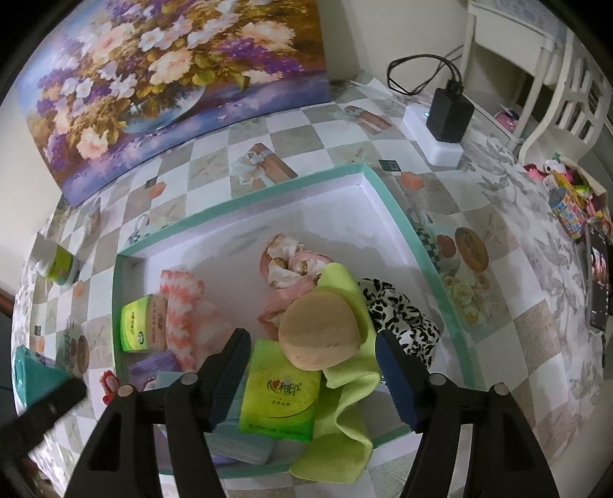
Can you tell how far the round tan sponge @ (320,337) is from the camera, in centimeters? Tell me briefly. Looking through the camera, the round tan sponge @ (320,337) is about 13.5 cm away.
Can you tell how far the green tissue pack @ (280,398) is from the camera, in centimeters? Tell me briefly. Looking through the camera, the green tissue pack @ (280,398) is about 12.9 cm away.
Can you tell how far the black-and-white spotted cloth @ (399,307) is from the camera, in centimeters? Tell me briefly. Looking through the camera, the black-and-white spotted cloth @ (399,307) is about 15.5 cm away.
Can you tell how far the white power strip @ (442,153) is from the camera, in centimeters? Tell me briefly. Looking through the camera, the white power strip @ (442,153) is about 24.1 cm away.
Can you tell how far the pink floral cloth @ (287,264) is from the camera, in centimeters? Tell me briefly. Looking through the camera, the pink floral cloth @ (287,264) is about 18.4 cm away.
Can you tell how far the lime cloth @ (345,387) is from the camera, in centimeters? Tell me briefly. Looking through the camera, the lime cloth @ (345,387) is about 13.7 cm away.
